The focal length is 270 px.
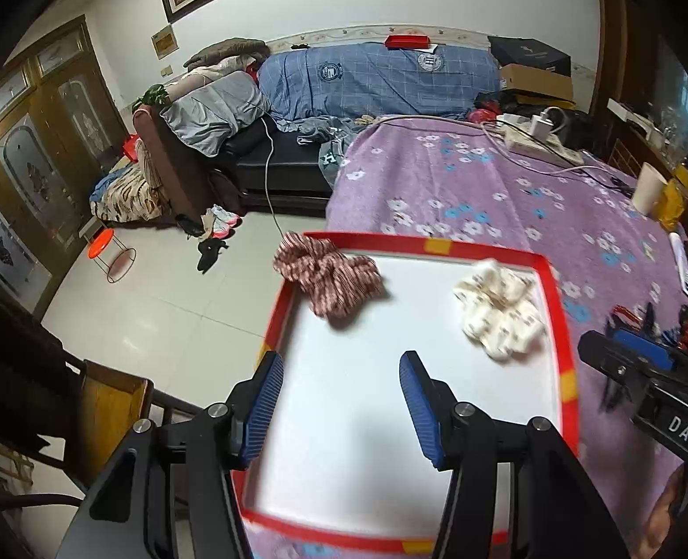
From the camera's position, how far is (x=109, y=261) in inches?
63.99

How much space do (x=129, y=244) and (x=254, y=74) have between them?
1.616 metres

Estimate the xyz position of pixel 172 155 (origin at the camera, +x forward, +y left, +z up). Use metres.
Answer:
(1.143, 0.926, 0.681)

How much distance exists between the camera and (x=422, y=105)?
3.914ft

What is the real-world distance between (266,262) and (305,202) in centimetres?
36.6

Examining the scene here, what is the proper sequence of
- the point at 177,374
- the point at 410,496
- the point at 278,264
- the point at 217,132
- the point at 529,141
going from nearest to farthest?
the point at 410,496 → the point at 278,264 → the point at 529,141 → the point at 177,374 → the point at 217,132

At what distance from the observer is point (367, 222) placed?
0.315 meters

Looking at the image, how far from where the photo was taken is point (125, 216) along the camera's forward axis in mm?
1649

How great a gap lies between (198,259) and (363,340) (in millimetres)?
1492

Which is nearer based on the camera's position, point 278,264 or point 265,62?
point 278,264

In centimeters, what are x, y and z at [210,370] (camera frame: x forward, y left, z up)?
(102.8, 58.2, -39.0)

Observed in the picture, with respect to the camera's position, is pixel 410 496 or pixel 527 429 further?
pixel 410 496

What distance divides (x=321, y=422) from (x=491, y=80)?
1.611m

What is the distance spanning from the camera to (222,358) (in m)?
1.058

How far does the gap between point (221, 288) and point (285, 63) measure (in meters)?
1.399

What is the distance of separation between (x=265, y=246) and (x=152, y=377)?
0.912m

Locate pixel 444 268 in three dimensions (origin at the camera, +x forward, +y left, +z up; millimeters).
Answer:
(261, -101, 11)

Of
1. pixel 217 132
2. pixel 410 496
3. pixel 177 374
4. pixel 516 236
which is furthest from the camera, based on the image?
pixel 217 132

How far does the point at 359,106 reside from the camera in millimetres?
1301

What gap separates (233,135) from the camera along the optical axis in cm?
122.3

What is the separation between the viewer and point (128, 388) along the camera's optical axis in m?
0.491

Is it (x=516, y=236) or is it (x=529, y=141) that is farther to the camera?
(x=529, y=141)

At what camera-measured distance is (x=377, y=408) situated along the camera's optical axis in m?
0.190
